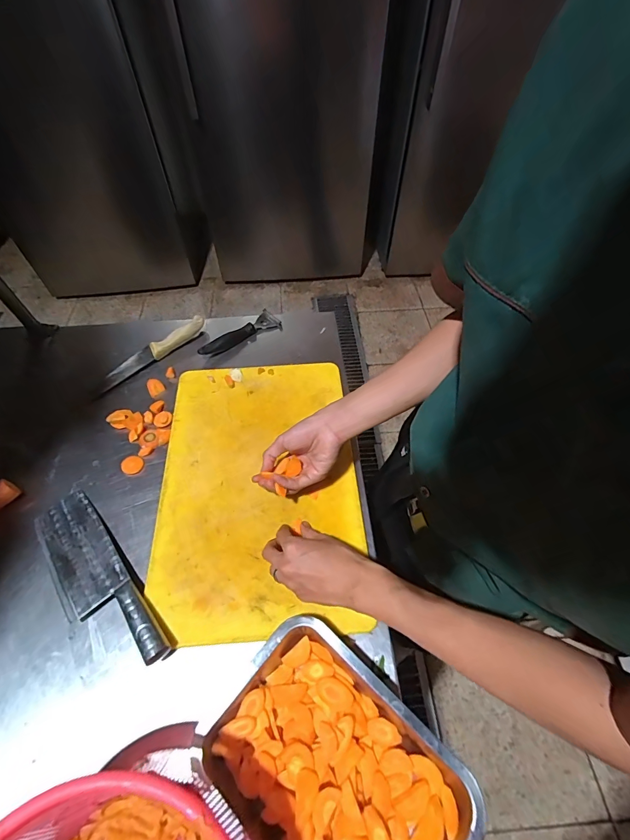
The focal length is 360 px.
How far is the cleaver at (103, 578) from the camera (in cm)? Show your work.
Opposite edges: (65, 496), (150, 665)
True size ≈ 25.0 cm
Apparent size = √((150 − 65)² + (665 − 496)²) = 189 px
Distance = focal length × true size ÷ apparent size = 360 × 25.0 ÷ 189 = 47.6 cm
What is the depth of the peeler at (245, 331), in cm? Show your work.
Opposite edges: (198, 353), (279, 319)
True size ≈ 18.0 cm
Apparent size = √((279 − 198)² + (353 − 319)²) = 88 px
Distance = focal length × true size ÷ apparent size = 360 × 18.0 ÷ 88 = 73.6 cm
